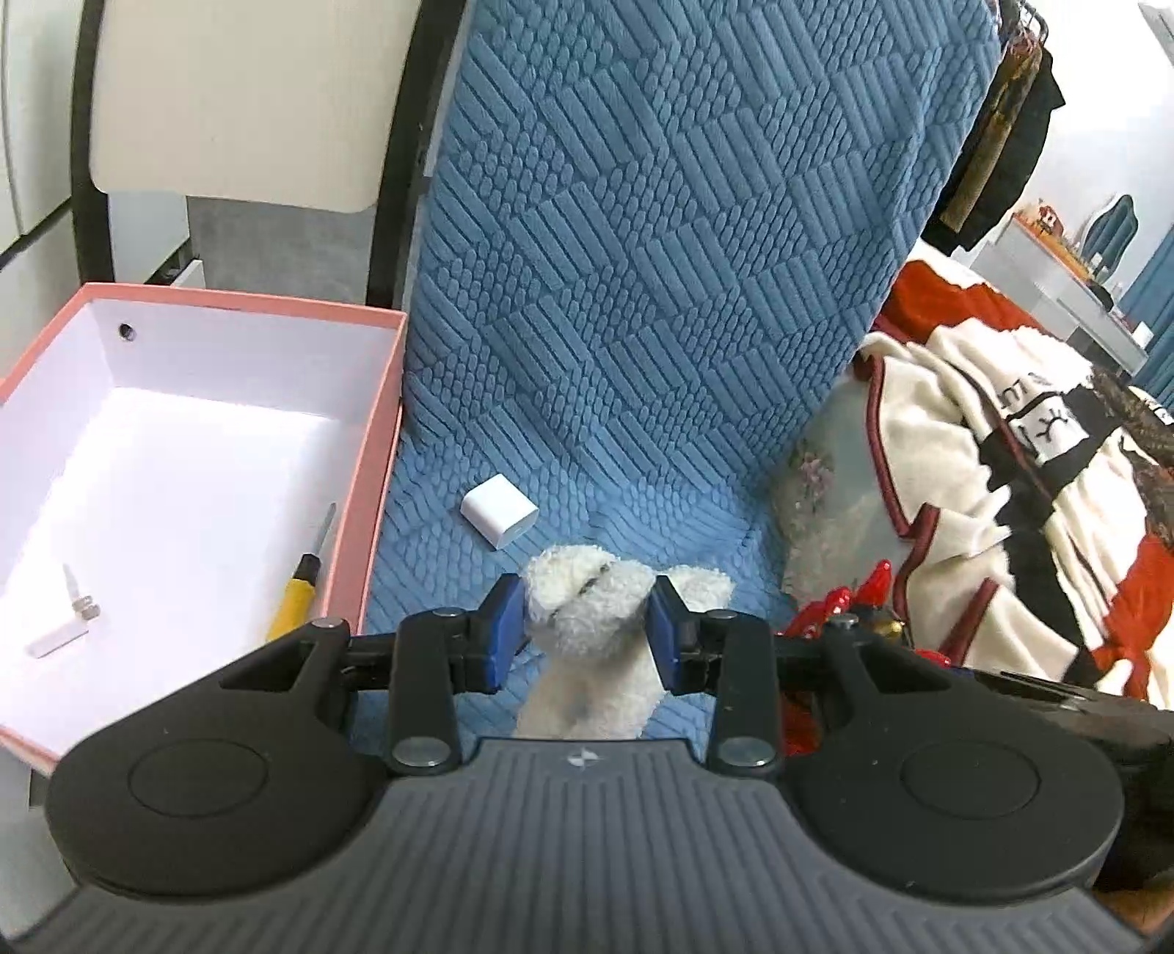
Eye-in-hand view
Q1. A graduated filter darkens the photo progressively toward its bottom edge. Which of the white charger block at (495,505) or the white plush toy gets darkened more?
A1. the white plush toy

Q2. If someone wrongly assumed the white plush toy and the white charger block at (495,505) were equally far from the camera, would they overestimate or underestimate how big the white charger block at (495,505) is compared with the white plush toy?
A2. underestimate

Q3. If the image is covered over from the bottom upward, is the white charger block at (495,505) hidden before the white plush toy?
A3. no

